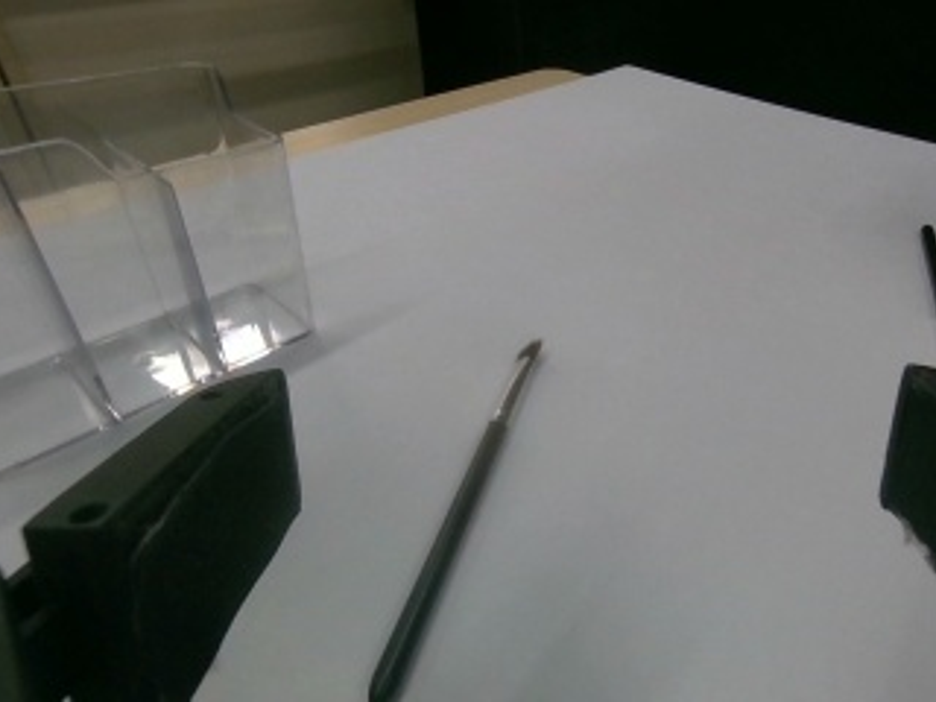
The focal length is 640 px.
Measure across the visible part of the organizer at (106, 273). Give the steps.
Physical size: about 12.2 cm
Edges: (73, 79), (117, 418)
Apparent size = sqrt((117 - 73)^2 + (418 - 79)^2) = 342 px
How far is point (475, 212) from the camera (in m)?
0.380
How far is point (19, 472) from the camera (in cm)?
20.9
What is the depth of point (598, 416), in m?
0.245
